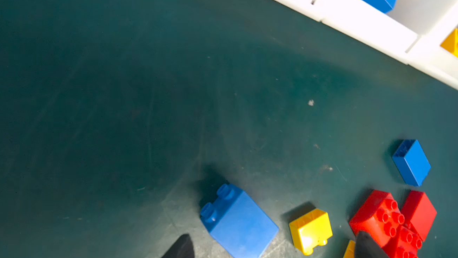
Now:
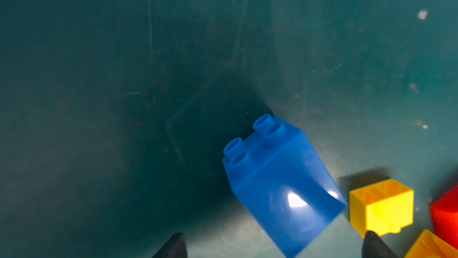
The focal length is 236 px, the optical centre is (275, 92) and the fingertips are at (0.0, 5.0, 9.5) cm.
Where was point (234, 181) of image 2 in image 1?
[209, 230]
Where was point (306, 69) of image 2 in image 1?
[245, 150]
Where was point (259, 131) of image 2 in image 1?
[221, 196]
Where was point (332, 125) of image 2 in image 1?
[268, 181]
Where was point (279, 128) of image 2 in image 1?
[231, 191]
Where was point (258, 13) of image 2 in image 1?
[211, 126]
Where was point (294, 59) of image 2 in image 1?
[237, 146]
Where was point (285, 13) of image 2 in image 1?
[227, 122]
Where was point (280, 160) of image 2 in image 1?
[234, 211]
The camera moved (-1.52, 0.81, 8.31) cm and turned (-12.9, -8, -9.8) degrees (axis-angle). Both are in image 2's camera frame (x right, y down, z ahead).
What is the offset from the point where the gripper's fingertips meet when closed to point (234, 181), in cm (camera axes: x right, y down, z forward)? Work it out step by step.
In image 1: (209, 230)
Lens distortion: small, but non-square pixels can throw off triangulation
Depth by eye: about 8.5 cm
Right of the camera: about -1.4 cm
Down from the camera: about 3.0 cm
From the fingertips = (right, down, depth) - fingertips = (-1.4, 3.0, 8.5) - (0.0, 5.0, 9.5) = (-1.4, -2.0, -1.0) cm
Between the fingers? no
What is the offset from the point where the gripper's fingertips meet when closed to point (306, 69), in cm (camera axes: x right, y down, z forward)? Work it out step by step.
In image 1: (245, 150)
Lens distortion: small
Without the rotation = (245, 150) rotated by (12.9, 8, 9.8) degrees = (274, 93)
Disparity in x = 274 - 306 = -32 px
Pixels from centre = 274 - 275 = -1 px
Depth = (focal length * move right - pixels from centre * move ahead) / disparity = (236 * (-1.52) - (-1) * 8.31) / (-32) = (-358.72 - (-8.31)) / (-32) = -350.41 / (-32) = 11.0 cm
Right of the camera = (x - centre x) * depth / focal length = (306 - 275) * 11.0 / 236 = 1.4 cm
Down from the camera = (y - centre y) * depth / focal length = (69 - 92) * 11.0 / 236 = -1.1 cm
From the fingertips = (right, down, depth) - fingertips = (1.4, -1.1, 11.0) - (0.0, 5.0, 9.5) = (1.4, -6.1, 1.5) cm
Between the fingers? no
